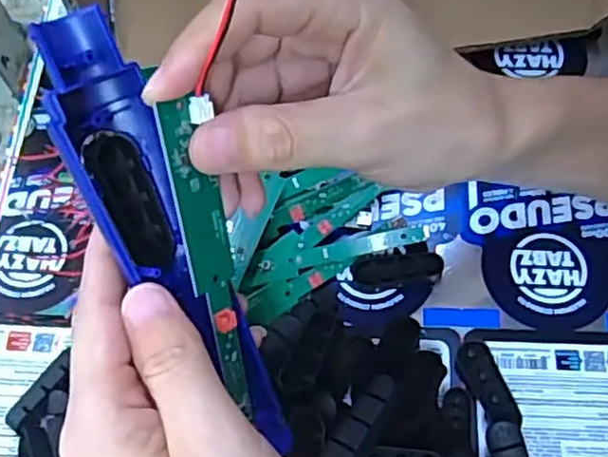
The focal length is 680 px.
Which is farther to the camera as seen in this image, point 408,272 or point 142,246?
point 408,272

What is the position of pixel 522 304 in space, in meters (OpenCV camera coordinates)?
(0.116, 0.040, 0.360)

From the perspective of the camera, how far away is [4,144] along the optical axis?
436 mm

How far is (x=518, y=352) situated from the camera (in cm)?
35.0

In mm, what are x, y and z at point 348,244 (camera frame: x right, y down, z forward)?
(25, 9, 374)

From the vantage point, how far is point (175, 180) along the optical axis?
0.749 feet

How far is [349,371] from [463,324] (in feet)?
0.22

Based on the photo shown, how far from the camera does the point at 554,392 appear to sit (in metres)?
0.34

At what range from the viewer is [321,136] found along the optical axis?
0.23 metres

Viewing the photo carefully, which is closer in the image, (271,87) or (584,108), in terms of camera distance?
(271,87)

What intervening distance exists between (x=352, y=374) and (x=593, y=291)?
0.14 meters

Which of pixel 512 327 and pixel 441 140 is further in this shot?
pixel 512 327

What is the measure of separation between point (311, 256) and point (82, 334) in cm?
16.8

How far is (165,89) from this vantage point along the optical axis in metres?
0.21

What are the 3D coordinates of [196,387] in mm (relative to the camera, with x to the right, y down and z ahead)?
(-32, 48, 209)

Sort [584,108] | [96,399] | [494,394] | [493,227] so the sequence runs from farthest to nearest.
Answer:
[493,227]
[494,394]
[584,108]
[96,399]

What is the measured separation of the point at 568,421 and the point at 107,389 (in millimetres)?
231

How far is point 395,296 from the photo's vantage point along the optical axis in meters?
0.37

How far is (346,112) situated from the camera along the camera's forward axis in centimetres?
23.1

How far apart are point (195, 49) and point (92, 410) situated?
11.4 cm

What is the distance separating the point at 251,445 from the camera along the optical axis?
203mm

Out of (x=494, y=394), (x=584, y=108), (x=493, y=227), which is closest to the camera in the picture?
(x=584, y=108)

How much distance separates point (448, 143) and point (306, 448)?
15.3cm
